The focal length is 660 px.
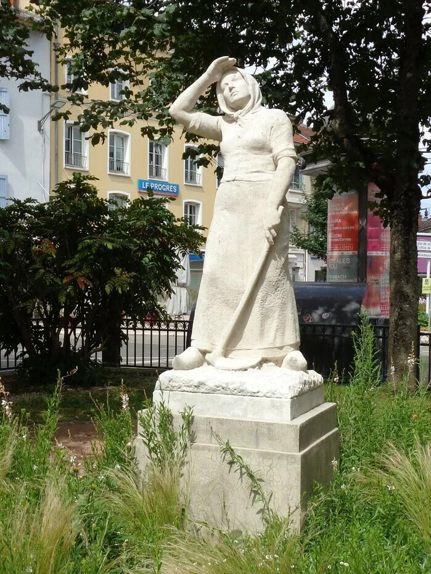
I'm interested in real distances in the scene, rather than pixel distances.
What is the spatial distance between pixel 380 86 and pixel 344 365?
14.7ft

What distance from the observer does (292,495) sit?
393cm

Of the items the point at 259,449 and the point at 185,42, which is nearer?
the point at 259,449

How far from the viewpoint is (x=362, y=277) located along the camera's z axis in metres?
15.6

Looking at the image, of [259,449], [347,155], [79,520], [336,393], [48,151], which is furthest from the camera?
[48,151]

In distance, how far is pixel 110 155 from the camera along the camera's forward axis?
3350 cm

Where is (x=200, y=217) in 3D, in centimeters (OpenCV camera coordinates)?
(-88, -395, 3791)

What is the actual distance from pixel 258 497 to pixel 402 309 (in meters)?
5.68

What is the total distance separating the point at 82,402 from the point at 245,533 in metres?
5.72

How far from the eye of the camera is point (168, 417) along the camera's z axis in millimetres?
4258

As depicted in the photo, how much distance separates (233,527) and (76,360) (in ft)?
23.3

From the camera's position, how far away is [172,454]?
13.7 ft

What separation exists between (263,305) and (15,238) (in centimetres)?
625

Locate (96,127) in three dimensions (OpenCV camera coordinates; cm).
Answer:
(-194, -260, 1077)

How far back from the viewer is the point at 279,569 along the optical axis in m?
3.04

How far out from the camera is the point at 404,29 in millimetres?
9507

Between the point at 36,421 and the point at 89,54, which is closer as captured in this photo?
the point at 36,421

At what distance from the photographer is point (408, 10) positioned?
887 cm

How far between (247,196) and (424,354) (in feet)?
50.2

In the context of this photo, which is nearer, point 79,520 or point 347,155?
point 79,520

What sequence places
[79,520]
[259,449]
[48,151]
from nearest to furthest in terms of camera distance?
[79,520]
[259,449]
[48,151]

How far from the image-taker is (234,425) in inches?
164

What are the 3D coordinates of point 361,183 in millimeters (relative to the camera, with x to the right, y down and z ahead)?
(2153, -1526, 9757)
